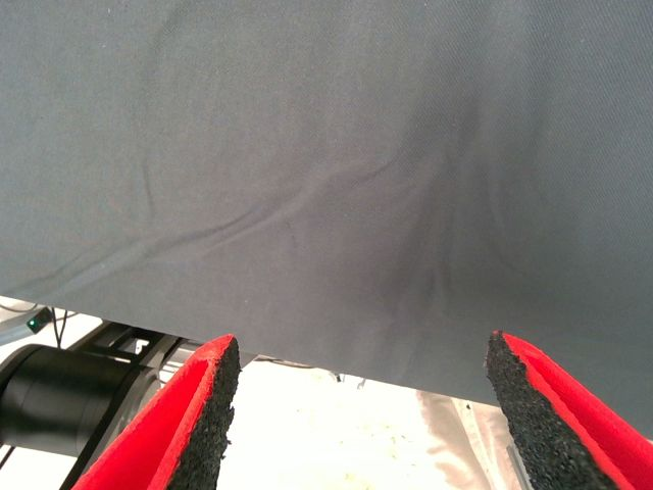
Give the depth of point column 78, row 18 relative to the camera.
169 mm.
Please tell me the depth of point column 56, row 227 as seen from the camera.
213 mm.
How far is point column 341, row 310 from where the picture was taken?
229 mm.
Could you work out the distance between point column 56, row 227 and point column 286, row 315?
136 mm.
